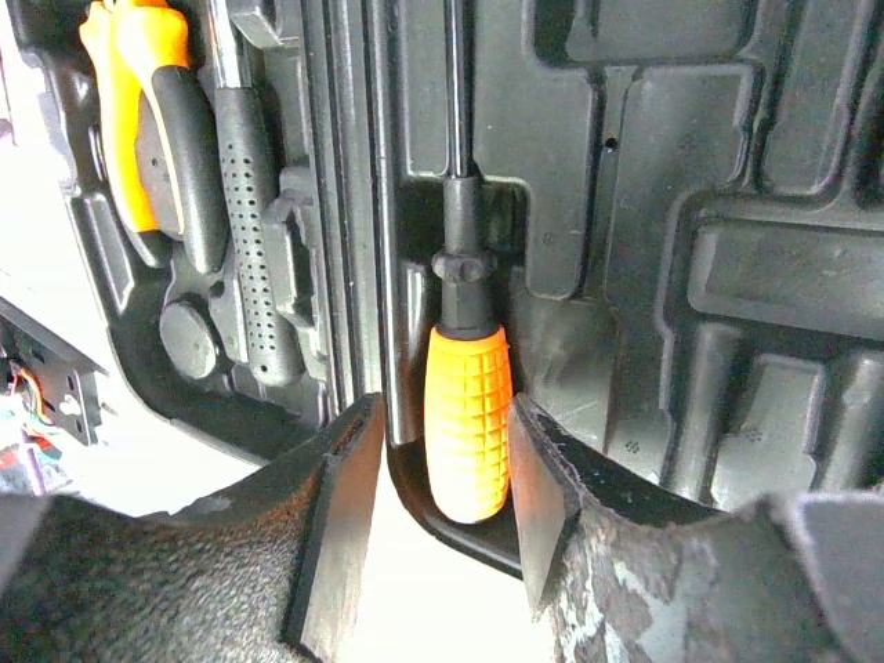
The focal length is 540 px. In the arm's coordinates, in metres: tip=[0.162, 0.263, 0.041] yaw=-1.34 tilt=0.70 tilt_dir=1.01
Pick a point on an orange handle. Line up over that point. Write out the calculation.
Orange handle: at (467, 394)
Going straight down, the gripper lands at: (467, 386)
Offset right in the image: about -0.001 m
Offset up in the image: about -0.003 m
Image right, in the arm's axes = (cos(yaw), sin(yaw)) = (cos(-1.34), sin(-1.34)) = (0.229, -0.973)
Image up, in the arm's axes = (-sin(yaw), cos(yaw)) = (0.973, 0.229)
Move = offset right * image right + offset up * image up = -0.001 * (0.229, -0.973) + (-0.003) * (0.973, 0.229) = (-0.003, 0.000) m
Goal = tip + move = (0.162, 0.263) + (-0.003, 0.000) = (0.159, 0.263) m
Length of the move = sqrt((-0.003)^2 + 0.000^2) = 0.003 m
Lined up to begin with (within 0.02 m)? 0.003 < 0.02, so yes
